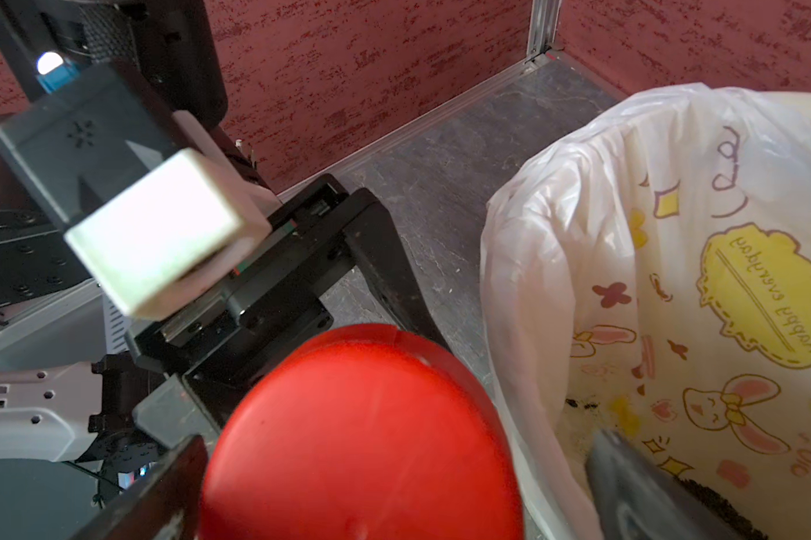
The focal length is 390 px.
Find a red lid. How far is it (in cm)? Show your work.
Position in the image: (360, 485)
Endpoints: (212, 458), (510, 458)
Apparent size = 510 - 212 = 298 px
Physical size ≈ 5.9 cm
Distance = focal length · physical size / apparent size = 390 · 5.9 / 298 = 7.7 cm
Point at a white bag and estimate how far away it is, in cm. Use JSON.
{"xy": [720, 275], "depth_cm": 26.3}
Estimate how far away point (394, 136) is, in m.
0.708
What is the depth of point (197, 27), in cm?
15.2
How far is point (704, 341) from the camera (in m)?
0.281
